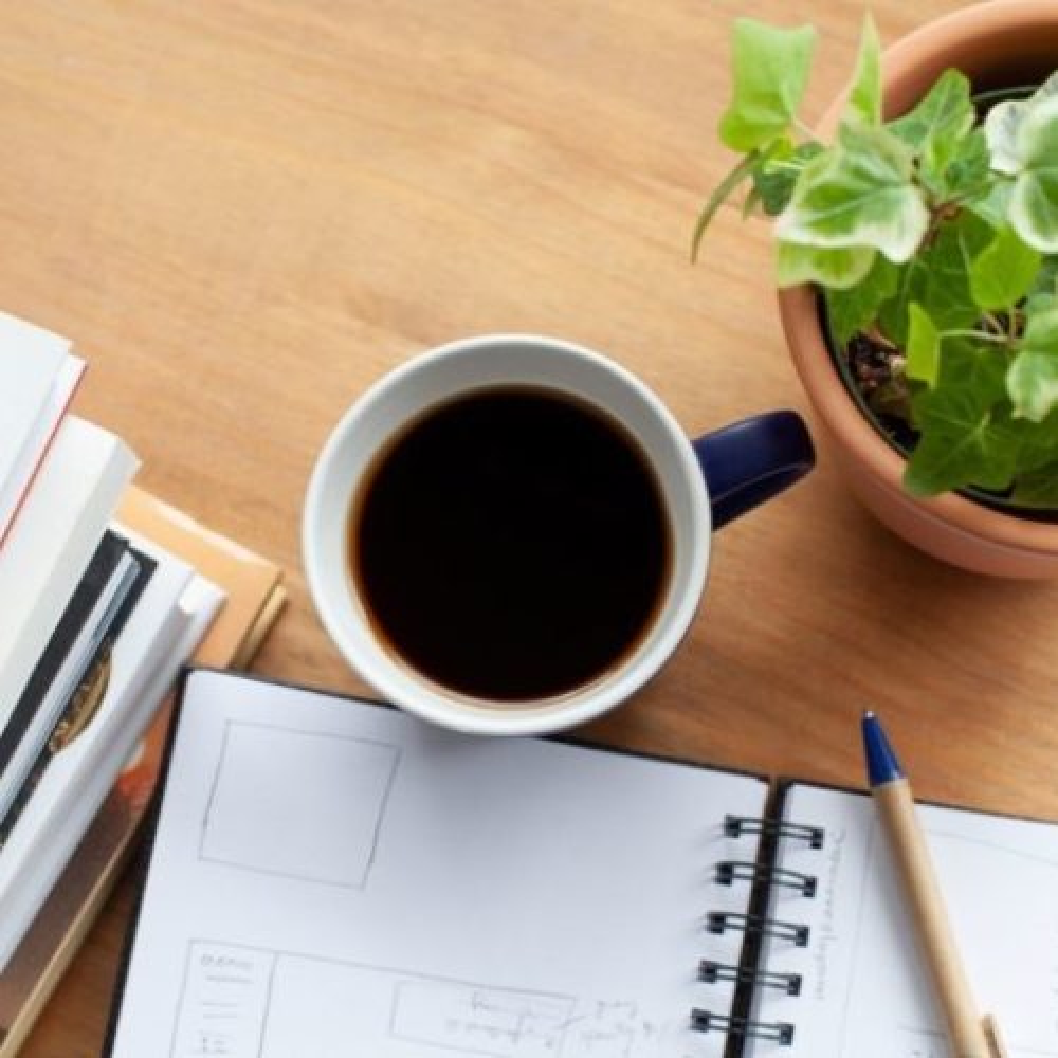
Could you tell me the width of the black coffee near x=511, y=544 (millimeters)?
Answer:
The physical width of the black coffee near x=511, y=544 comes out to 76 millimeters.
nearer the camera? the green ivy leaf near x=858, y=197 or the blue pen cap near x=879, y=754
Answer:
Looking at the green ivy leaf near x=858, y=197 and the blue pen cap near x=879, y=754, the camera sits closer to the green ivy leaf.
From end to end, how long is the blue pen cap near x=879, y=754 (millimeters)?
Answer:
The object referred to as the blue pen cap near x=879, y=754 is roughly 17 millimeters long.
40 millimeters of clearance, enough for the white coffee mug near x=599, y=386? (yes/no)
Answer:
No
I'm curious how wide the green ivy leaf near x=858, y=197 is. Measure in millimeters.
Answer:
For the green ivy leaf near x=858, y=197, the width is 28 millimeters.
